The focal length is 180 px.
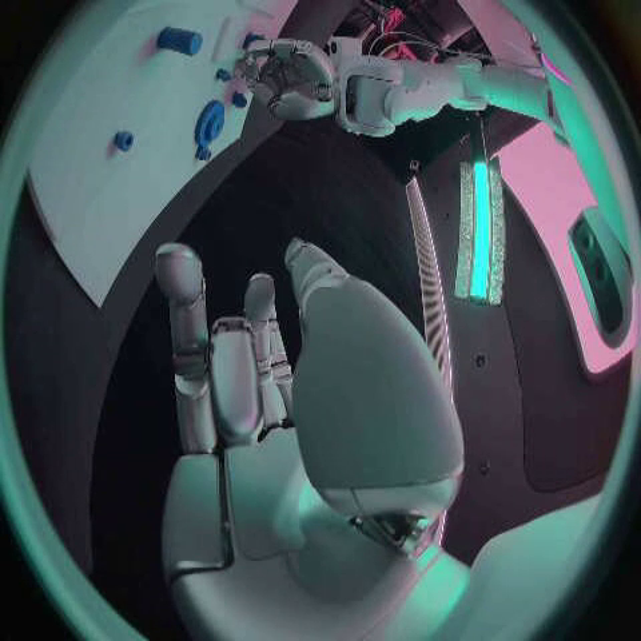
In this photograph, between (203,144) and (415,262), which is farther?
(415,262)

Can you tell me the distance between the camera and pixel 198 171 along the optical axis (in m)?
0.246

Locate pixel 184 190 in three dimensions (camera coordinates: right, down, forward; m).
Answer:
(-0.226, -0.182, 0.237)

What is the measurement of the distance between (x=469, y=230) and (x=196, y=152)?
64.3 centimetres

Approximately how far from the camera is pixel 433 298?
145.3 centimetres

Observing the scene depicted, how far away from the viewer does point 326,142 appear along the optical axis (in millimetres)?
1404

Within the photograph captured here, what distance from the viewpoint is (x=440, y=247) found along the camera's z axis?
153.7cm

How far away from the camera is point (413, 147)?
6.357 ft

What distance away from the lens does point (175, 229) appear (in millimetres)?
273

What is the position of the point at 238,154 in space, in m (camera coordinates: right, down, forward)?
(-0.204, -0.356, 0.381)

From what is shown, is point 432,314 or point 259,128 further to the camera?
point 432,314

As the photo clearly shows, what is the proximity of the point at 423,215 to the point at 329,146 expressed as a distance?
51.20 inches

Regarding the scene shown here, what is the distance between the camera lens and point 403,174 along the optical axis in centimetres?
233.1

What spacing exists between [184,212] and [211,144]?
11.8 centimetres

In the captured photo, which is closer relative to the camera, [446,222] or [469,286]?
[469,286]

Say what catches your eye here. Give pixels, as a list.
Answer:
- board [94,95]

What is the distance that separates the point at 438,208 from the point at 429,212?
0.444ft

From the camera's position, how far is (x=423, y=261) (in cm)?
166.0
